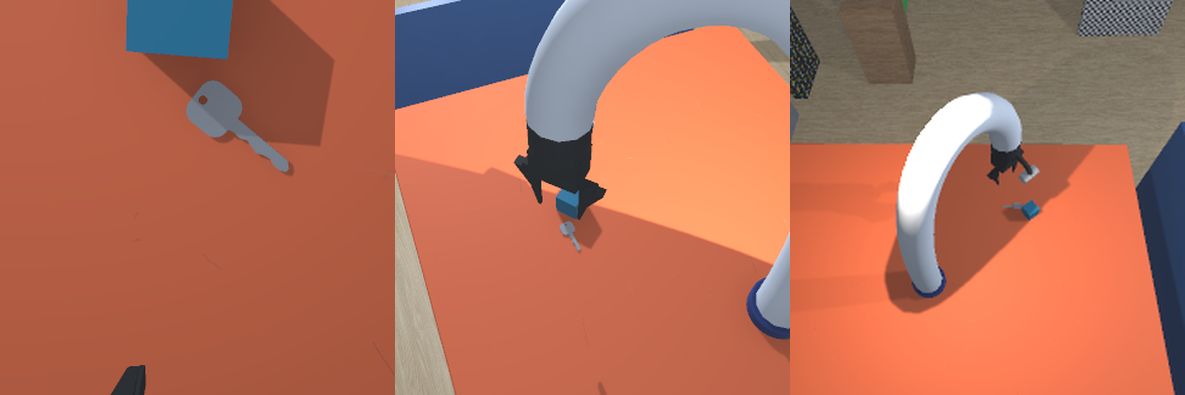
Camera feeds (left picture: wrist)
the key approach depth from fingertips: 11.9 cm
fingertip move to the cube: 2.3 cm left, then 7.6 cm up, then 8.6 cm forward
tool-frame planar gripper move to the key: 0.3 cm left, then 4.0 cm up
